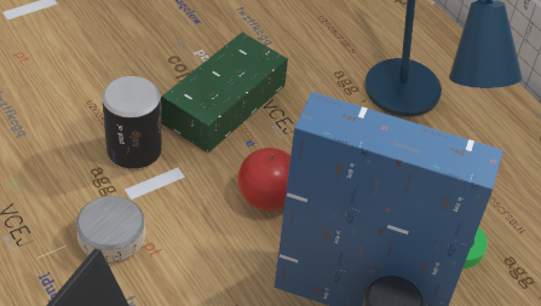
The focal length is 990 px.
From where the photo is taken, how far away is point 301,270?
118.7 centimetres

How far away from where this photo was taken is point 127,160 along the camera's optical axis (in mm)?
1329

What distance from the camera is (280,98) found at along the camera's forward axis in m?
1.46

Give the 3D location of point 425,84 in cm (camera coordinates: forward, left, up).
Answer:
(147.3, -23.2, 10.3)

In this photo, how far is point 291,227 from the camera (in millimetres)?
1135

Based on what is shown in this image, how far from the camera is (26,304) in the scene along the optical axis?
1.20 meters

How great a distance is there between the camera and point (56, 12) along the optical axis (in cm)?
154.4

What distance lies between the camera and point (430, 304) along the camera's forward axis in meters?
1.15

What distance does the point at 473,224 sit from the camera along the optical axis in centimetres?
102.3

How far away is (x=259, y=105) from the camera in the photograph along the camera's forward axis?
56.50 inches
